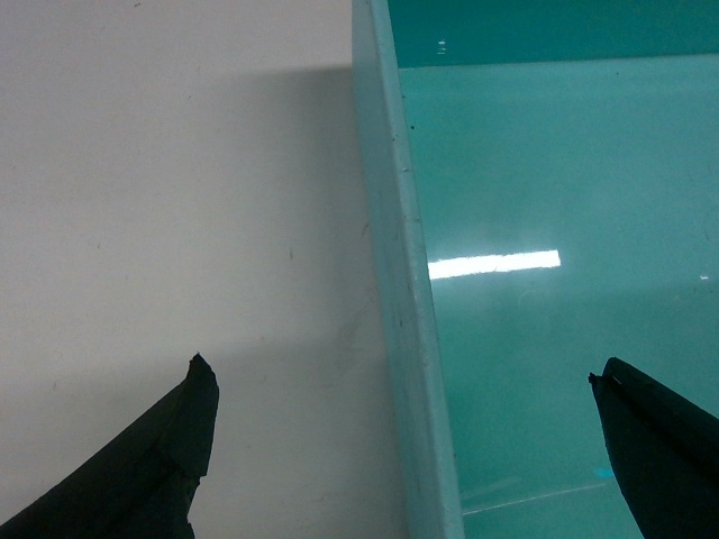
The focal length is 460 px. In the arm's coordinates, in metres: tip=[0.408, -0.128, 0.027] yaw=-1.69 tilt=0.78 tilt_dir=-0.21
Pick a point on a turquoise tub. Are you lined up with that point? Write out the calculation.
Turquoise tub: pixel (540, 140)
Where the gripper would land, going straight down: (409, 382)
Gap right in the picture ≈ 0.079 m
Gap up in the picture ≈ 0.109 m
Picture right, in the arm's axes = (cos(yaw), sin(yaw)) = (cos(-1.69), sin(-1.69)) = (-0.119, -0.993)
Picture up, in the arm's axes = (-sin(yaw), cos(yaw)) = (0.993, -0.119)
Move = gap right × picture right + gap up × picture up = 0.079 × (-0.119, -0.993) + 0.109 × (0.993, -0.119) = (0.099, -0.091) m
Goal = tip + move = (0.408, -0.128) + (0.099, -0.091) = (0.507, -0.219) m
Distance to move = √(0.099² + (-0.091)²) = 0.134 m
Lined up (within 0.02 m)? 0.134 ≥ 0.02, so no
